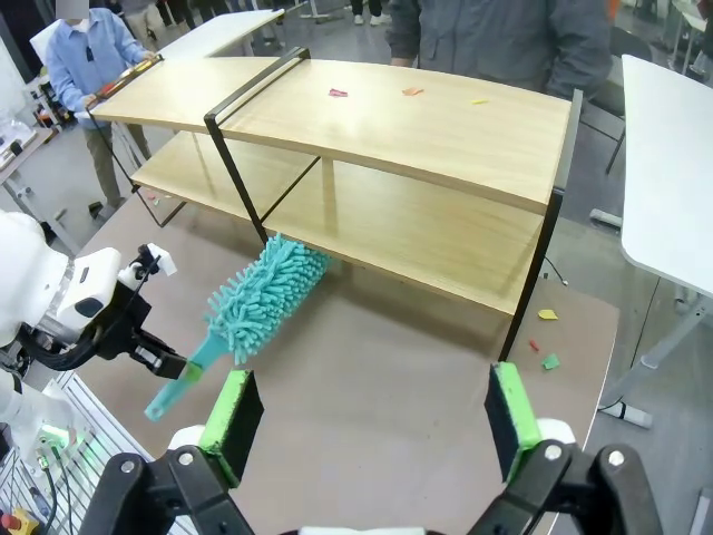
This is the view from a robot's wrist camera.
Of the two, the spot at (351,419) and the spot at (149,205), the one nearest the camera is the spot at (351,419).
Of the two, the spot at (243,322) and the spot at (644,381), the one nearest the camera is the spot at (243,322).
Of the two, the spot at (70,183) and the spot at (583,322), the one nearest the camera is the spot at (583,322).
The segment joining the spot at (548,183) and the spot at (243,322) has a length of 40.4 cm.
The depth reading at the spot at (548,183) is 33.0 cm.
